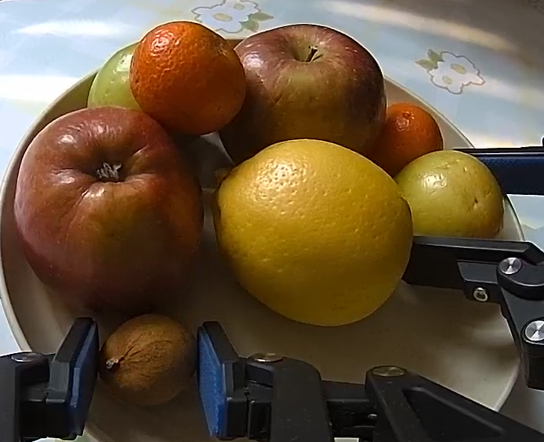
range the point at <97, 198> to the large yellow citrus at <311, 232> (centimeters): 6
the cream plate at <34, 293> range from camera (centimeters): 16
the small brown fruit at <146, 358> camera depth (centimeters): 14
